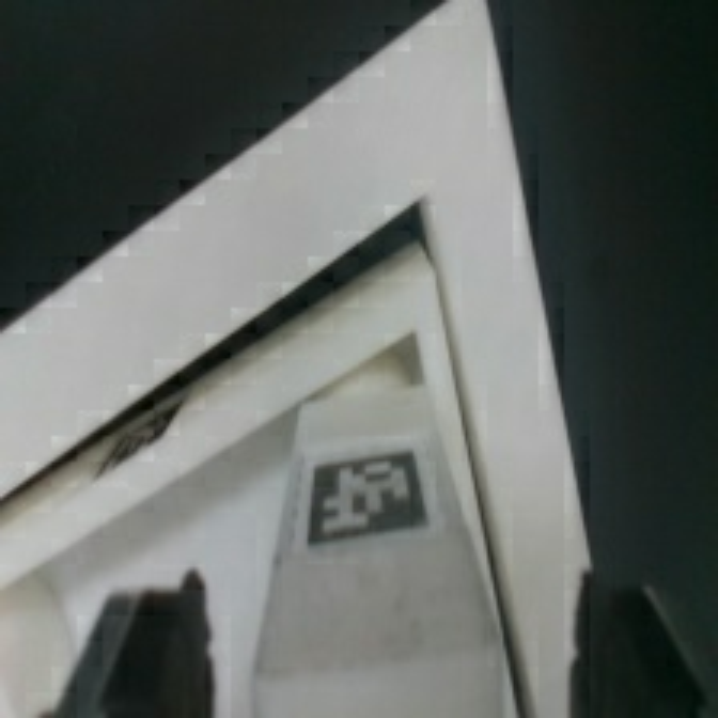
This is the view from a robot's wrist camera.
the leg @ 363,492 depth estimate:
9.5 cm
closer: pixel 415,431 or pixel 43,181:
pixel 415,431
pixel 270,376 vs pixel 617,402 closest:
pixel 270,376
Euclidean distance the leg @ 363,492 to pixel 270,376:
3.7 cm
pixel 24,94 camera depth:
13.9 cm
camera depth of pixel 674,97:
14.2 cm
